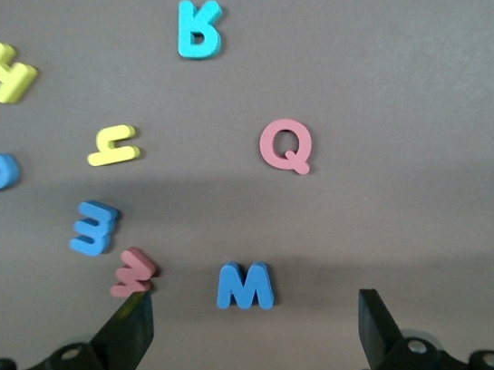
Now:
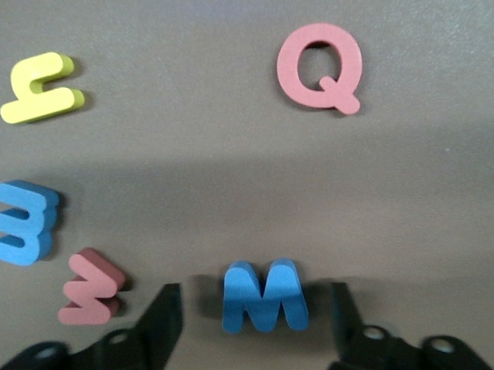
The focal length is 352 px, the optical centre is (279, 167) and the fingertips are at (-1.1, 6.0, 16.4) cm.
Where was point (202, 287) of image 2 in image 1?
[205, 276]
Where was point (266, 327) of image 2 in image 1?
[246, 306]
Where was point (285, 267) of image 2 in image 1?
[259, 267]
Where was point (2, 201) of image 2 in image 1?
[82, 213]
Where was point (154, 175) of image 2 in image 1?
[179, 202]
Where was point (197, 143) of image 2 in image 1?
[207, 184]
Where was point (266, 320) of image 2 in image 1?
[245, 301]
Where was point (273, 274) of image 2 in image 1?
[251, 271]
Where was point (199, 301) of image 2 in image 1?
[203, 286]
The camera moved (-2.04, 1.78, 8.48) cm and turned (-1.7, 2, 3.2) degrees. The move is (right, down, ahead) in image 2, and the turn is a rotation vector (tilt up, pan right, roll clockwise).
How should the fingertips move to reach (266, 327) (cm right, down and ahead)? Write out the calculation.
Same point in image 1: (246, 306)
Lens distortion: small
Without the rotation = (246, 306) rotated by (1.7, -2, -3.2) degrees = (241, 296)
Disparity in y = 296 − 327 = -31 px
Pixels from centre = 296 − 167 = 129 px
Depth = (focal length × move down − pixels from centre × move ahead) / disparity = (352 × 1.78 − 129 × 8.48) / (-31) = (626.56 − 1093.92) / (-31) = -467.36 / (-31) = 15.1 cm
Right of the camera = (x − centre x) × depth / focal length = (266 − 279) × 15.1 / 352 = -0.6 cm
Down from the camera = (y − centre y) × depth / focal length = (327 − 167) × 15.1 / 352 = 6.9 cm
Offset = (right, down, depth) − fingertips = (-0.6, 6.9, 15.1) − (-1.1, 6.0, 16.4) = (0.5, 0.9, -1.3) cm
Between the fingers? yes
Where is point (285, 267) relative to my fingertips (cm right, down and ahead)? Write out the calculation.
Same point in image 1: (259, 267)
Lens distortion: small
Without the rotation = (259, 267) rotated by (1.7, -2, -3.2) degrees = (252, 257)
Disparity in x = 252 − 285 = -33 px
Pixels from centre = 252 − 279 = -27 px
Depth = (focal length × move right − pixels from centre × move ahead) / disparity = (352 × (-2.04) − (-27) × 8.48) / (-33) = (-718.08 − (-228.96)) / (-33) = -489.12 / (-33) = 14.8 cm
Right of the camera = (x − centre x) × depth / focal length = (285 − 279) × 14.8 / 352 = 0.3 cm
Down from the camera = (y − centre y) × depth / focal length = (267 − 167) × 14.8 / 352 = 4.2 cm
Offset = (right, down, depth) − fingertips = (0.3, 4.2, 14.8) − (-1.1, 6.0, 16.4) = (1.4, -1.8, -1.6) cm
Between the fingers? no
